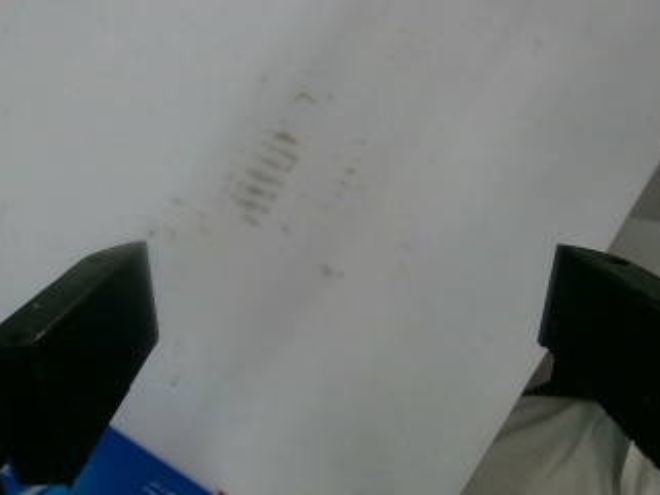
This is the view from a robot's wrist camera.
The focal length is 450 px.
Q: How far is the spot at (44,225) to the spot at (475,234) (centimetres)? Reply in plain English.
A: Around 32.8 cm, point to point.
Q: Find the depth of the spot at (475,234). Answer in centimetres. Reply in plain English.
A: Roughly 32.6 cm.
Q: At what distance from the camera does the spot at (155,182) appear (centimetres)? Reply in plain English.
A: Looks like 33.4 cm.
